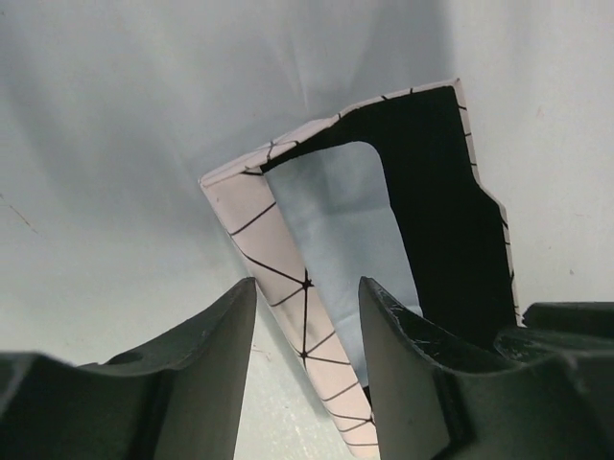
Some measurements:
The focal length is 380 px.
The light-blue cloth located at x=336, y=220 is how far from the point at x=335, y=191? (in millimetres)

14 millimetres

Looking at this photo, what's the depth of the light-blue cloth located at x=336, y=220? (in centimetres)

16.8 centimetres

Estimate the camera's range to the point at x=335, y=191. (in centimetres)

16.3 centimetres

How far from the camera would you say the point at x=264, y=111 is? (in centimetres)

15.0 centimetres

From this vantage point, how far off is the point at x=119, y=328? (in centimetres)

15.7 centimetres

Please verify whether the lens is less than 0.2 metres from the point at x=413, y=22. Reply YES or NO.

YES

